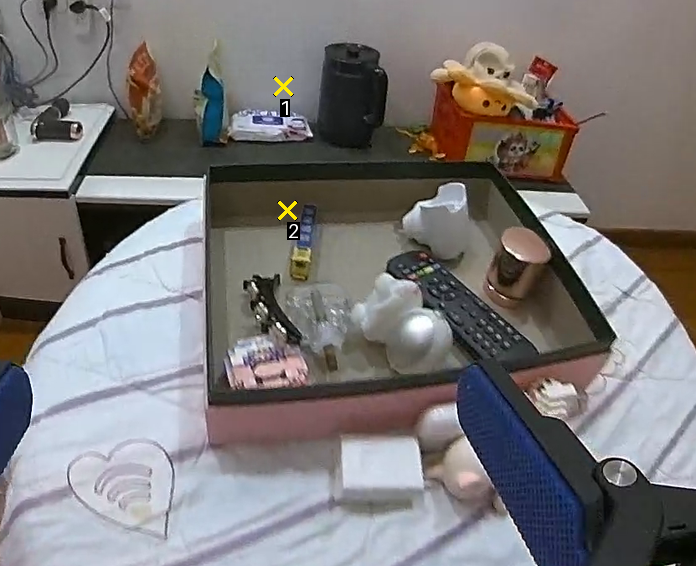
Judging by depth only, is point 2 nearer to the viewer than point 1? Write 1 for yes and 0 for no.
1

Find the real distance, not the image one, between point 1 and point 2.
86.1 centimeters

